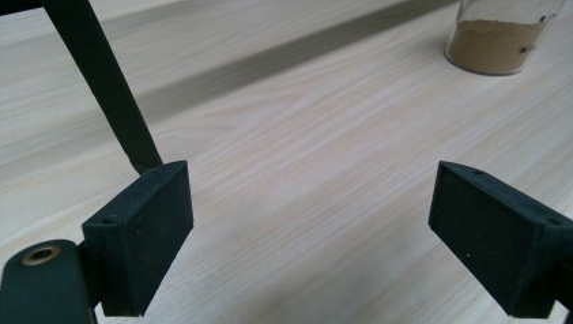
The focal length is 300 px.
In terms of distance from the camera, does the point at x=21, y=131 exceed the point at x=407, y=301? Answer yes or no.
Yes
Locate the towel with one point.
This photo doesn't show any towel.
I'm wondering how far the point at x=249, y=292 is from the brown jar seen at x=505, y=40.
I'd say 26 centimetres.
